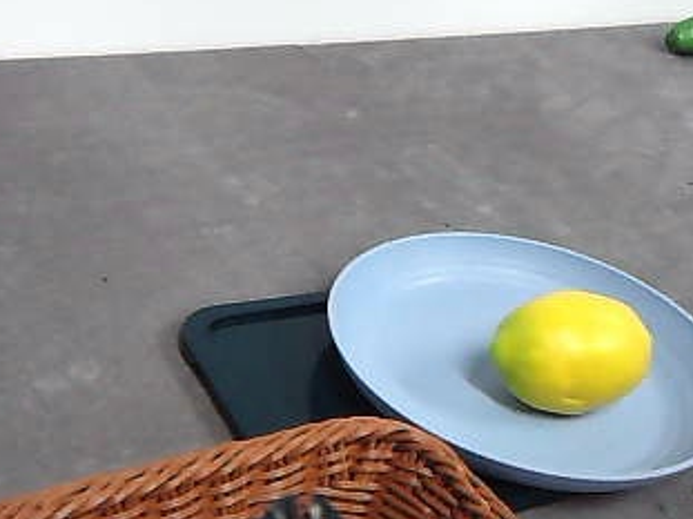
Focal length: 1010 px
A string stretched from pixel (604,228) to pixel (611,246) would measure 1 in.
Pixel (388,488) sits 15 in from the camera.
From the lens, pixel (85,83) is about 29 in away.
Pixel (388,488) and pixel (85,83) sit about 19 in from each other.
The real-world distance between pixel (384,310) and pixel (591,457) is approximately 5 in.
